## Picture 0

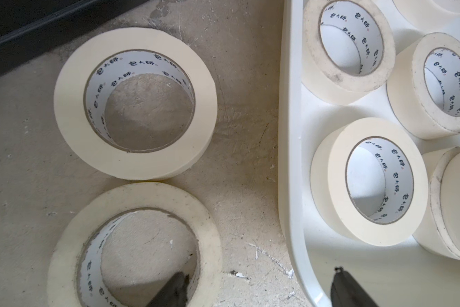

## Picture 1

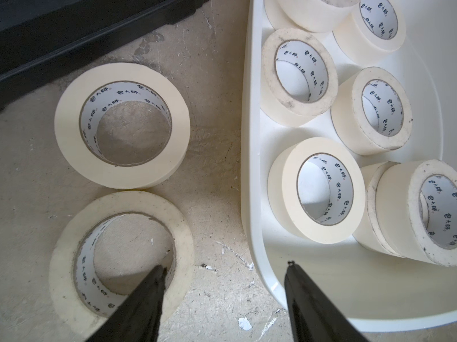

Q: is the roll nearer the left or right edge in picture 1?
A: Right
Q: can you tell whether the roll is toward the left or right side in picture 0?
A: Right
